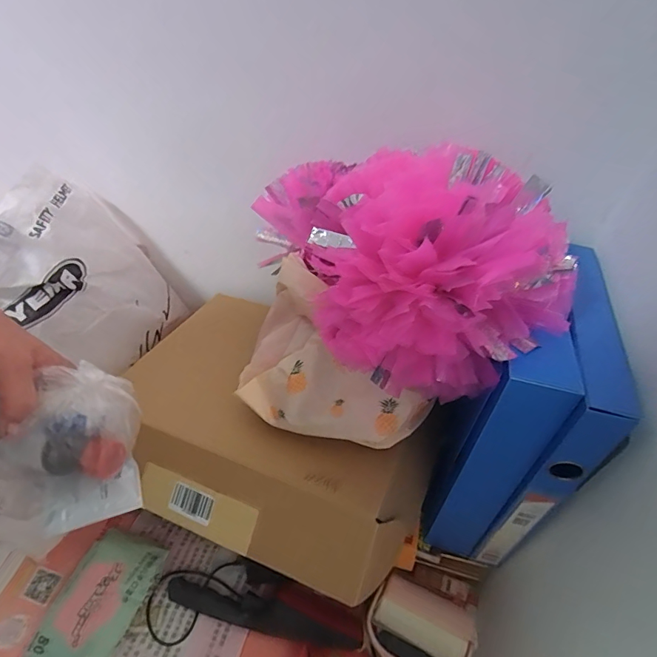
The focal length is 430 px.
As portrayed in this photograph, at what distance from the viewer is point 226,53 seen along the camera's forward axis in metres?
0.458

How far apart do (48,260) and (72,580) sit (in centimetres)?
38.1

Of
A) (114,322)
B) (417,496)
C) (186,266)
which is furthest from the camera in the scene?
(186,266)

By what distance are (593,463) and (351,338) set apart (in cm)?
22.8

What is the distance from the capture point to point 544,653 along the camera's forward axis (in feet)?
2.476

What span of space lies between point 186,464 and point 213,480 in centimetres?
3.5

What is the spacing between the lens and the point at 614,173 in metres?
0.371

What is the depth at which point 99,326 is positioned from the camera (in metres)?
0.551

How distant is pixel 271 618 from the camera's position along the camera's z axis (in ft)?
1.711

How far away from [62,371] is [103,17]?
17.03 inches

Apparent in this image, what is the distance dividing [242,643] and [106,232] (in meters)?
0.556

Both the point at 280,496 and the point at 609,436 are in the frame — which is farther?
the point at 280,496

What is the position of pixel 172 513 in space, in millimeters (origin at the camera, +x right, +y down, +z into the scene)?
(-164, 193, 455)

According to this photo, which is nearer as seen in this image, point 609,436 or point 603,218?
point 609,436

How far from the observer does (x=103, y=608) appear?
50.4 cm

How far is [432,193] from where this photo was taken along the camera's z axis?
1.060 feet

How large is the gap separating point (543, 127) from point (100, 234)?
54.0 centimetres

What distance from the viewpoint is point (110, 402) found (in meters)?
0.329

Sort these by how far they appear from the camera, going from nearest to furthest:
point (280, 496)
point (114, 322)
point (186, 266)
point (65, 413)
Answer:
point (65, 413) → point (280, 496) → point (114, 322) → point (186, 266)

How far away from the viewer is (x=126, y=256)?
630mm

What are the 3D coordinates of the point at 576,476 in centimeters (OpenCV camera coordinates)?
(21.5, 12.8, 37.6)

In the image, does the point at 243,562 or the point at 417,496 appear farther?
the point at 243,562

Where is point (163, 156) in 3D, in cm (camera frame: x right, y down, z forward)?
(-22.9, -24.0, 60.6)
